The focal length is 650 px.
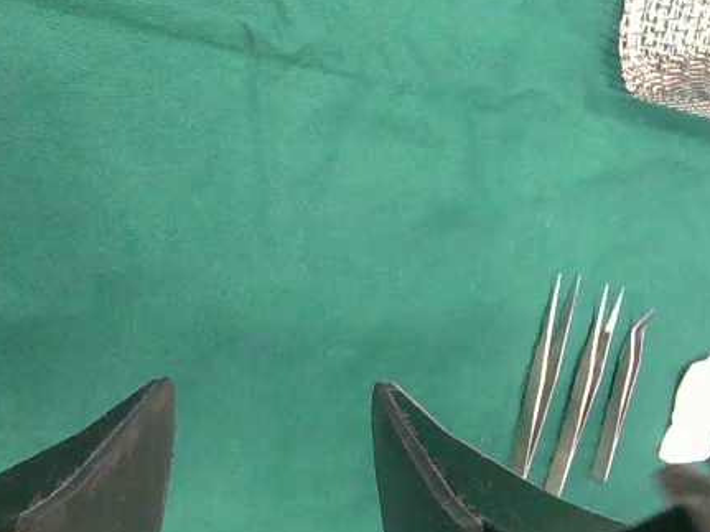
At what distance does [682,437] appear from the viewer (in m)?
0.48

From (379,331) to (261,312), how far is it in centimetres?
6.0

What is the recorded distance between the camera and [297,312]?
245 millimetres

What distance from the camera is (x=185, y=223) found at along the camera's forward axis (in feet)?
0.69

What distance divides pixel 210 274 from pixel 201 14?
0.269 ft

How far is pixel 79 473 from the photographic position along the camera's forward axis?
86 mm

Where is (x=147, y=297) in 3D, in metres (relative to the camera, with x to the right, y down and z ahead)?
(-0.068, 0.010, 0.207)

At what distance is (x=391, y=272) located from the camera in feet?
0.88

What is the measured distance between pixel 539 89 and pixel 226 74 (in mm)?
152

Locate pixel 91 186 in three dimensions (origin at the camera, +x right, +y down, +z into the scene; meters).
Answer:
(-0.078, -0.024, 0.188)

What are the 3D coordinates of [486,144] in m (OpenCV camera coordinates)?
(0.056, -0.051, 0.285)

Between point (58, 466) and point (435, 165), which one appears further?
point (435, 165)

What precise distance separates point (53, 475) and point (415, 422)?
6.1 cm

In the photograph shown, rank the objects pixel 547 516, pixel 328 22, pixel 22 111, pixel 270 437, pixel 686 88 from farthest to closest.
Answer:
pixel 686 88 → pixel 270 437 → pixel 328 22 → pixel 22 111 → pixel 547 516

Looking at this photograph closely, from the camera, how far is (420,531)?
0.09m

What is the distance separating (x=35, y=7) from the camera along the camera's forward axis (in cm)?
16.9

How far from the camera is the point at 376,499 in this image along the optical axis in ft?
0.98

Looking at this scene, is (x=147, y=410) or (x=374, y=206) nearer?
(x=147, y=410)

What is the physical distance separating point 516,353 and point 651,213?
0.12 metres

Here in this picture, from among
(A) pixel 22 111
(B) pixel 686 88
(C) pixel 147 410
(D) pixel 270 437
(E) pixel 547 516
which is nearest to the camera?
(E) pixel 547 516

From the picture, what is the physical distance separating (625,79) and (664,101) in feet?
0.07

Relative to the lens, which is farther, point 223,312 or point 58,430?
point 223,312

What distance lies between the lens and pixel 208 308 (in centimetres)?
22.2
